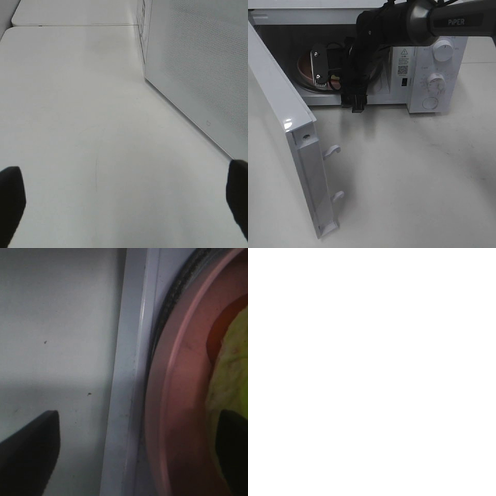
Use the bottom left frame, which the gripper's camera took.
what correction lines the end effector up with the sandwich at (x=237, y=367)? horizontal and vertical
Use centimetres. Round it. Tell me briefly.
6 cm right and 2 cm up should do it.
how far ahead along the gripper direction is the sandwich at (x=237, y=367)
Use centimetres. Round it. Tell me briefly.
Estimated 4 cm.
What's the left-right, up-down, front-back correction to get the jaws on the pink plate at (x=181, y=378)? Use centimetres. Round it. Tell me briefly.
Travel 3 cm right, 1 cm up and 4 cm forward.
